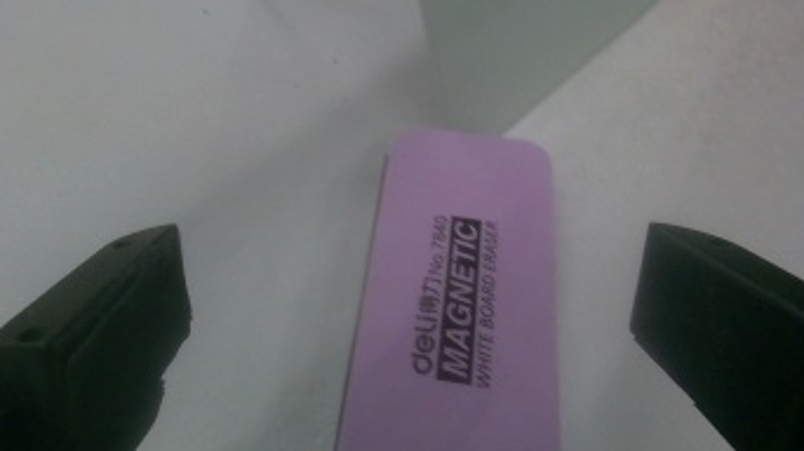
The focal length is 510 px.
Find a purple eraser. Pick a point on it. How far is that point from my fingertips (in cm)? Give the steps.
Where the fingertips would meet: at (403, 247), depth ≈ 11.4 cm
Purple eraser: at (452, 416), depth ≈ 11.9 cm
Forward = object depth - fingertip depth = 11.9 - 11.4 = 0.5 cm
Right of the fingertips ≈ 1.2 cm
Down from the fingertips ≈ 4.0 cm
Distance = sqrt(forward^2 + right^2 + down^2) = sqrt(0.5^2 + 1.2^2 + 4.0^2) = 4.2 cm
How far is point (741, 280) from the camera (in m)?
0.072
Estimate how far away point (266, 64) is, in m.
0.216
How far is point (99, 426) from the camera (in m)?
0.066
